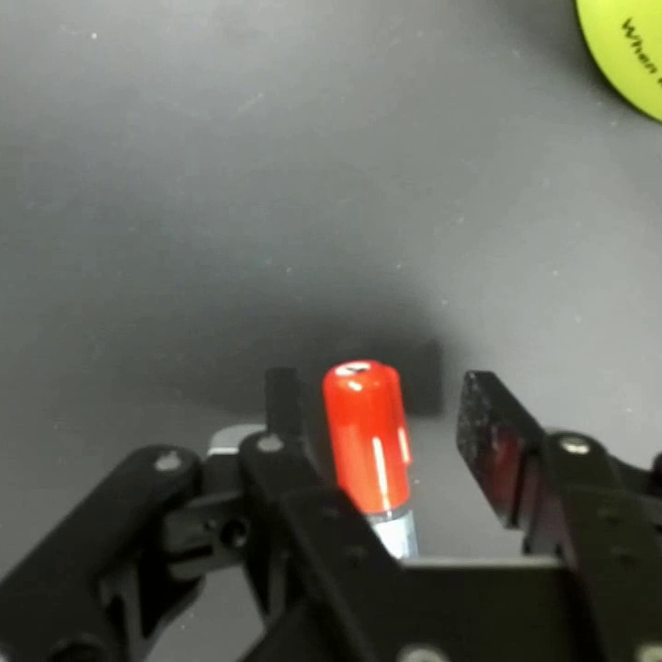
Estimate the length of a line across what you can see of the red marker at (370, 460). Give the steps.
True size ≈ 1.9 cm
Endpoints: (335, 466), (410, 454)
Apparent size = √((410 - 335)² + (466 - 454)²) = 76 px
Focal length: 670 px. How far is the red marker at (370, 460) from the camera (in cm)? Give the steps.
Depth = focal length × true size / apparent size = 670 × 1.9 / 76 = 16.8 cm
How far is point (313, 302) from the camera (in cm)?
17.4
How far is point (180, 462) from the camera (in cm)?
11.7
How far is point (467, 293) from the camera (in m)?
0.175
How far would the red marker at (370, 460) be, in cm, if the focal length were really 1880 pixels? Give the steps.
Depth = focal length × true size / apparent size = 1880 × 1.9 / 76 = 47.0 cm
